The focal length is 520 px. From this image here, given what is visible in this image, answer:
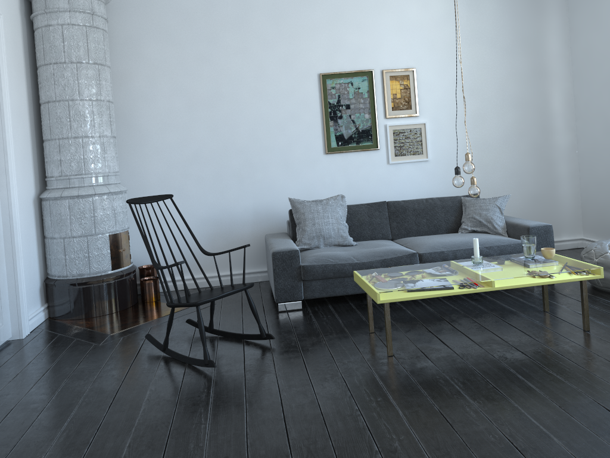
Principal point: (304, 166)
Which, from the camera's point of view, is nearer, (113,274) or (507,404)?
(507,404)

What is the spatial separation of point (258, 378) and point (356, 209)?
2.34 meters

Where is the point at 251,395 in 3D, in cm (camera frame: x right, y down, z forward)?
(-27, 117, 268)

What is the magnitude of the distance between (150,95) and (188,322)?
7.61 feet

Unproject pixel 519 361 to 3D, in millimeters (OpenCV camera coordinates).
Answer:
(1169, 1059, 2855)

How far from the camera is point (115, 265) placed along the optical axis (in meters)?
4.51

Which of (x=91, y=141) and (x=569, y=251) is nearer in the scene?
(x=91, y=141)

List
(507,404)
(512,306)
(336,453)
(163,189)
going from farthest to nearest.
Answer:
(163,189) → (512,306) → (507,404) → (336,453)

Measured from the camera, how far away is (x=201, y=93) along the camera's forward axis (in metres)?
5.15

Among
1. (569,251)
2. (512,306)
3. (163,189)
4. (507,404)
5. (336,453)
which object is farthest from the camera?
(569,251)

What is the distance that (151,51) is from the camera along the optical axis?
5.08 metres

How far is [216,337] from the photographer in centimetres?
363

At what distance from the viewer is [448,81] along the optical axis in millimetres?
5471

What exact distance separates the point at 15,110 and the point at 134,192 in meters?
1.31

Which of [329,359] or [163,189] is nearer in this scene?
[329,359]

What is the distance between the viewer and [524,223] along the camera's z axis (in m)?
4.49

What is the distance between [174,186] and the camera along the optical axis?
512 cm

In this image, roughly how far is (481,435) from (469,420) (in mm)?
124

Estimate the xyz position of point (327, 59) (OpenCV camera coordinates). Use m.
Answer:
(0.23, -1.08, 5.31)

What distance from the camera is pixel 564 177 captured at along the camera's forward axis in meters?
5.64

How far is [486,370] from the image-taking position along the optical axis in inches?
109

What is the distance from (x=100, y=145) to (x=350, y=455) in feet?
11.1

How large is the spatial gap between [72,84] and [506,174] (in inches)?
170
